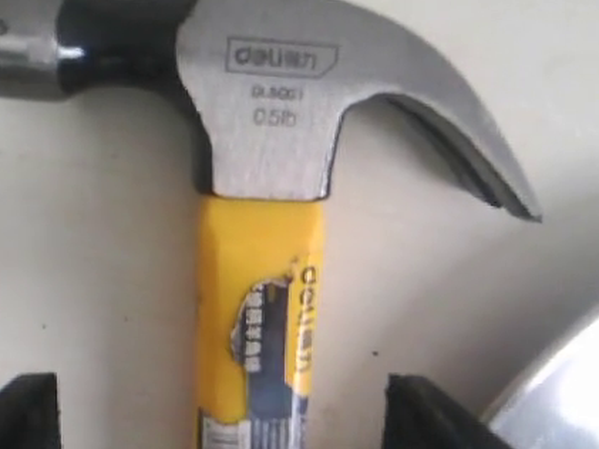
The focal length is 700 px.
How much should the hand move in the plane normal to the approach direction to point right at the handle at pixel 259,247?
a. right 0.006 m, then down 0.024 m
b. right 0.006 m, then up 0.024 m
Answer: b
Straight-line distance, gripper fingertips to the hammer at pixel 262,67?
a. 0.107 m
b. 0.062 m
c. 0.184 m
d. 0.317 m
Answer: b
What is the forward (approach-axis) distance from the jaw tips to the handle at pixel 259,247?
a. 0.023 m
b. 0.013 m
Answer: a
